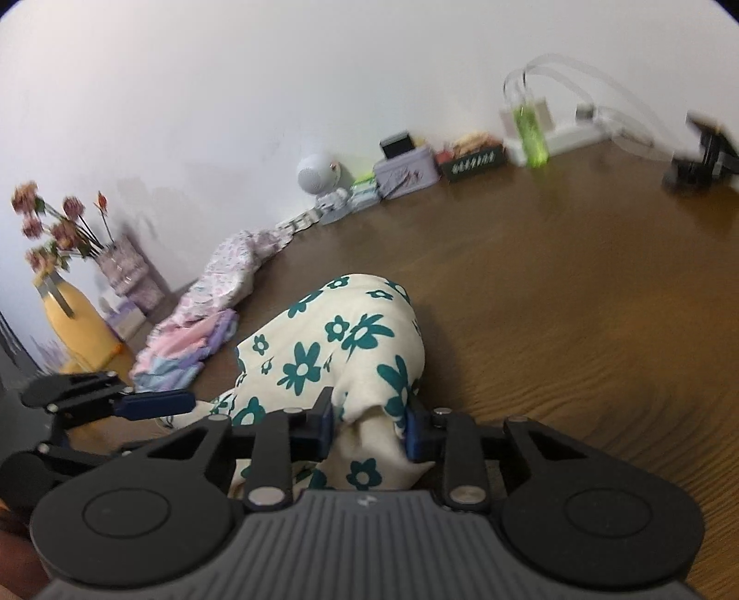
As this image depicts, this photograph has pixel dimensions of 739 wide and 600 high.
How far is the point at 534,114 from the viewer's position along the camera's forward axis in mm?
393

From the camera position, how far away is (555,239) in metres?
0.268

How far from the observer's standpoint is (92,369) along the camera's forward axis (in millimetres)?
693

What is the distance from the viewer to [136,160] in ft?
2.284

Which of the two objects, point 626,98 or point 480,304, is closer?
point 480,304

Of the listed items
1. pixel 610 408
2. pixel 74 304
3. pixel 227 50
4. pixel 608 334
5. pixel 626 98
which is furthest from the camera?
pixel 74 304

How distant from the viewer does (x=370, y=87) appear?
53.5 centimetres

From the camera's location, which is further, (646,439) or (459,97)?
(459,97)

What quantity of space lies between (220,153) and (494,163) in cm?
57.1

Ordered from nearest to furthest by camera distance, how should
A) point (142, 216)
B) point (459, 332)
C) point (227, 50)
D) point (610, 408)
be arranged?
1. point (610, 408)
2. point (459, 332)
3. point (227, 50)
4. point (142, 216)

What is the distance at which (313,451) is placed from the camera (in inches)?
3.78

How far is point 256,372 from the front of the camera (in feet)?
0.654

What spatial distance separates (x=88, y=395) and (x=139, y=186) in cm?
82.1

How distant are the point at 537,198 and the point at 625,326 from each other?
0.755ft

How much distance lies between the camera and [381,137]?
1.947ft

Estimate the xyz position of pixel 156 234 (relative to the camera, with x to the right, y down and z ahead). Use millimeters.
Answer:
(-606, -229, 835)

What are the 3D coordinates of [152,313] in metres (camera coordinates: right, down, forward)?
(-0.626, -0.004, 0.861)

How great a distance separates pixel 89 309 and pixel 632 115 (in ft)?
4.388

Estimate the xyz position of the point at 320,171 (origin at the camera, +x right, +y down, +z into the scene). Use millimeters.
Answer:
(-88, -260, 587)

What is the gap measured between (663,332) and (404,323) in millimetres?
155

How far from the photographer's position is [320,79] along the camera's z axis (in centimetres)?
53.8

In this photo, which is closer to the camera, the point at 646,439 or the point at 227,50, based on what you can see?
the point at 646,439

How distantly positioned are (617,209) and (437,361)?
0.768 ft
